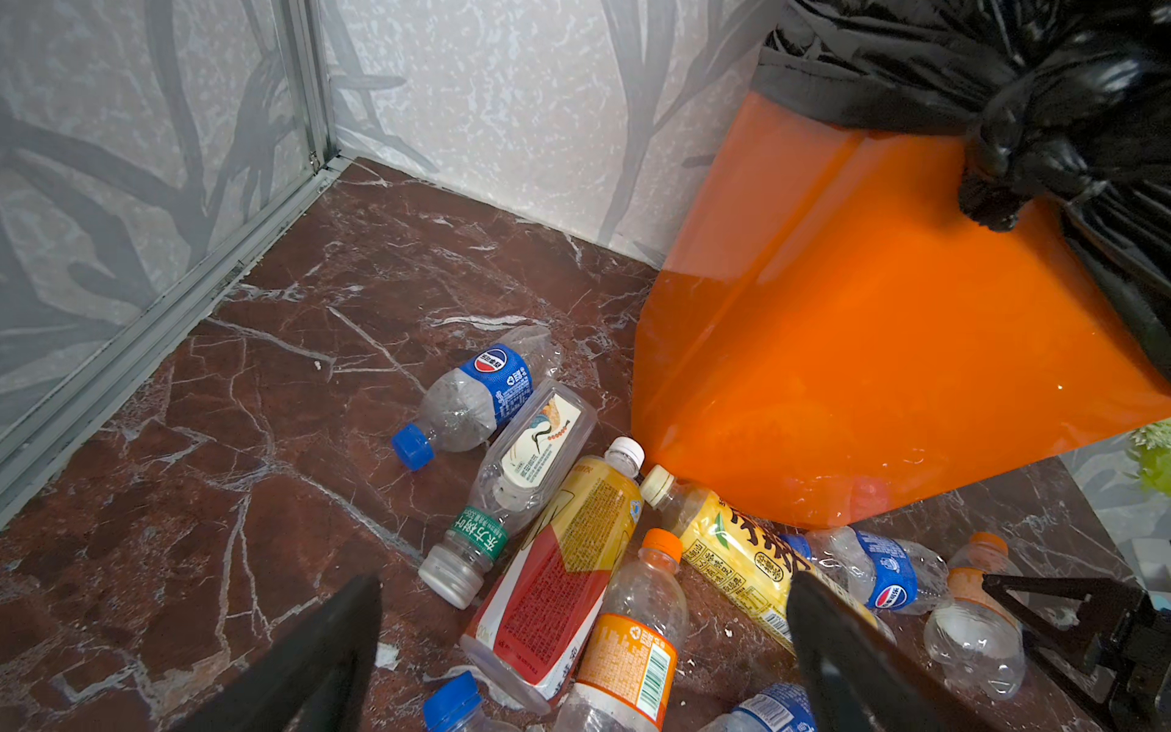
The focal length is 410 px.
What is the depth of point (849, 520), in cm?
38.4
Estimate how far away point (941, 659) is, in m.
0.38
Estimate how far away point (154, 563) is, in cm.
25.2
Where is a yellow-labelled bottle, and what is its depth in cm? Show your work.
Pixel: (746, 560)
Endpoints: (733, 603), (783, 540)
Apparent size = √((783 − 733)² + (603 − 540)²) = 80 px
Actual size ≈ 6.1 cm
Distance = focal length × actual size / apparent size = 410 × 6.1 / 80 = 31.3 cm
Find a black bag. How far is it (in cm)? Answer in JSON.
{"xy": [1046, 80], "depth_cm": 11.3}
